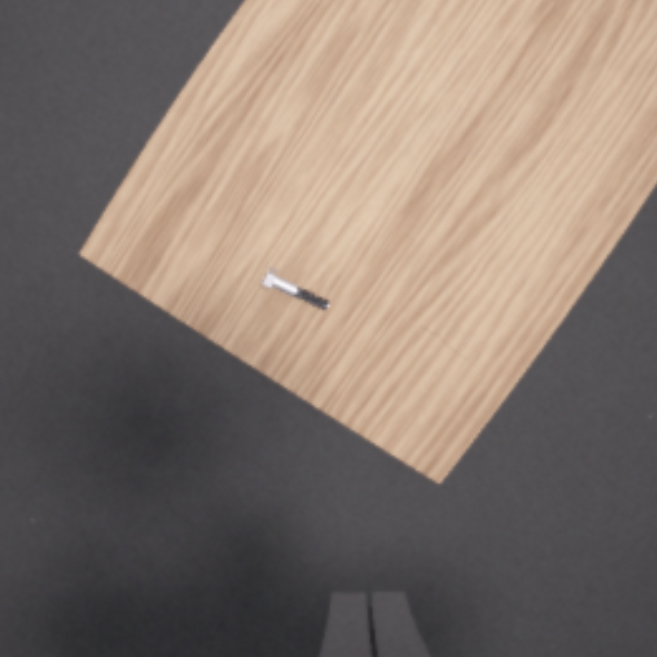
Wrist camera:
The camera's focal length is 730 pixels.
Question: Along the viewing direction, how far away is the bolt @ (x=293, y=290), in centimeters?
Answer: Around 33.5 cm

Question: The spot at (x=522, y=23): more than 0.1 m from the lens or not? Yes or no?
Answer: Yes

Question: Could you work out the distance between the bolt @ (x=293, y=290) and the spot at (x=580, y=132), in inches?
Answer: Around 6.3 in

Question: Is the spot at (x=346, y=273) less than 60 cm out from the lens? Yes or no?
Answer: Yes

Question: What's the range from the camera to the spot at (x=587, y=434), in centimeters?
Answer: Around 37.3 cm

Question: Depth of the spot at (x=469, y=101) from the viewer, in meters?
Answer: Around 0.328 m

